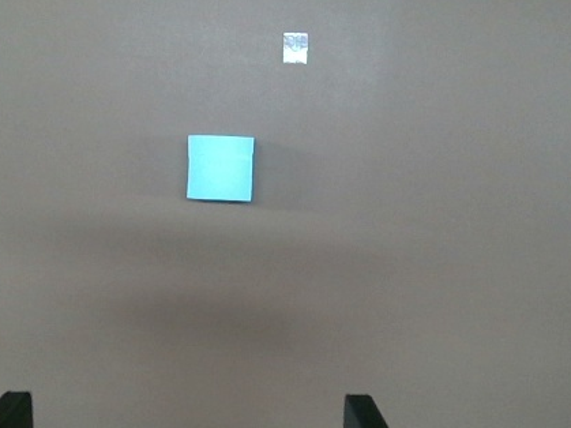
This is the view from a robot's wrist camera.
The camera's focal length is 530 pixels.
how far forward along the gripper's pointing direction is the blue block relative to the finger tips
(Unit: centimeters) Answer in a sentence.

Looking down the gripper's axis, the fingertips are behind the blue block by 36.3 centimetres.

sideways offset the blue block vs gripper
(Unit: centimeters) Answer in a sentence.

For the fingers to line up with the blue block, the hand should shift 0.7 centimetres right.

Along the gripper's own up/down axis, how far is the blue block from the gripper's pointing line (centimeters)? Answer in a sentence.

The up/down move of the end effector in its own frame that lines it up with the blue block is 7.6 centimetres up.

